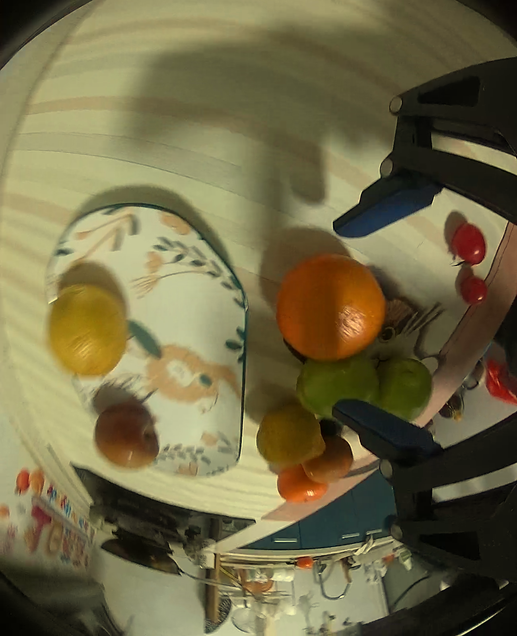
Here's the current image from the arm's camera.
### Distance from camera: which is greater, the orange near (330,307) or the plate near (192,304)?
plate

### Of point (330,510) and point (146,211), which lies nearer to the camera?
point (146,211)

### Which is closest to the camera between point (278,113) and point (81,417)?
point (278,113)

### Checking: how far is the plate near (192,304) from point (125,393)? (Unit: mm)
125

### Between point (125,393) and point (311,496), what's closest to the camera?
point (125,393)

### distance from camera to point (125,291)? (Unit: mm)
155

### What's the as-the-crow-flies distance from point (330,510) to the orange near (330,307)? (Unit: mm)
1511

